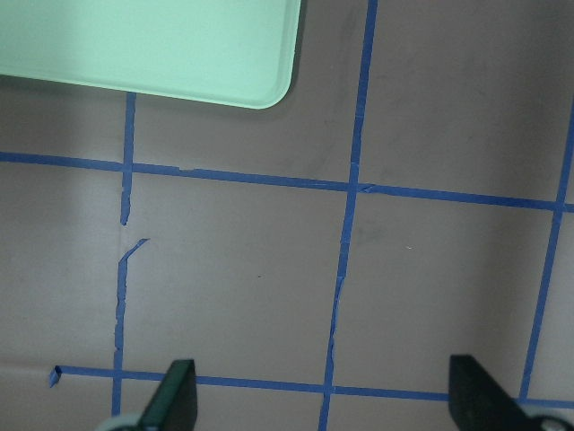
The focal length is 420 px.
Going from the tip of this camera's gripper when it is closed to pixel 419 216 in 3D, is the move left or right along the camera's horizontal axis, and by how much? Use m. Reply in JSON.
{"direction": "right", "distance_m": 0.133}

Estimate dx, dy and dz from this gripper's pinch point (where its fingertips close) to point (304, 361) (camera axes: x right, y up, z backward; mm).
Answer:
(7, -109, -322)

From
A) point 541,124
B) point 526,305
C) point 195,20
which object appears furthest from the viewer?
point 526,305

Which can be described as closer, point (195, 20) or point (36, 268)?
point (195, 20)

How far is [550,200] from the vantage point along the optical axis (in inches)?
18.29

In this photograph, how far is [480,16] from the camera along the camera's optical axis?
1.426 feet

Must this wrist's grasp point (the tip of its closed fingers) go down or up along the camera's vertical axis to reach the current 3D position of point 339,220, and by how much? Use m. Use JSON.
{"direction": "up", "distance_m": 0.054}

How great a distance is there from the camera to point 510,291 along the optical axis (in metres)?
0.478

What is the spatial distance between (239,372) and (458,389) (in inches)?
15.06

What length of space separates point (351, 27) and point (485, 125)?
179 mm

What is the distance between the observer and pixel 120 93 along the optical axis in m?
0.435

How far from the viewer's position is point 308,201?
1.498 feet

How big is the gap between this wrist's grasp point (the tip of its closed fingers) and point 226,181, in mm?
316

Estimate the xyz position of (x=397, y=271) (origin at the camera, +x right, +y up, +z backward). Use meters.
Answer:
(0.124, -0.061, -0.471)

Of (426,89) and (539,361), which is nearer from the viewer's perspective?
(426,89)

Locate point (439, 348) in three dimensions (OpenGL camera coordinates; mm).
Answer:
(176, -153, -485)

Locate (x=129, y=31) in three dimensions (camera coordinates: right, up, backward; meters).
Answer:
(-0.162, 0.189, -0.424)

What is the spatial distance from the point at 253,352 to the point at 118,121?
0.964ft

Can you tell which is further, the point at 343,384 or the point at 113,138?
the point at 343,384

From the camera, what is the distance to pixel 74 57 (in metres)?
0.426

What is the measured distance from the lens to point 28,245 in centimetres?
45.4

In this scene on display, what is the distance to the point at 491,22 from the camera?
0.436m

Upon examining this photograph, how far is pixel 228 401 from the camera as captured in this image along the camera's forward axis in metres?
0.486

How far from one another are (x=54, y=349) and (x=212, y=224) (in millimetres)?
231

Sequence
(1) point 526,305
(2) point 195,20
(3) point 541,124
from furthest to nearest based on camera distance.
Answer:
(1) point 526,305
(3) point 541,124
(2) point 195,20

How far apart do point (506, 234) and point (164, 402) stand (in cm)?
45.1

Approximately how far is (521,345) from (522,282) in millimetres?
77
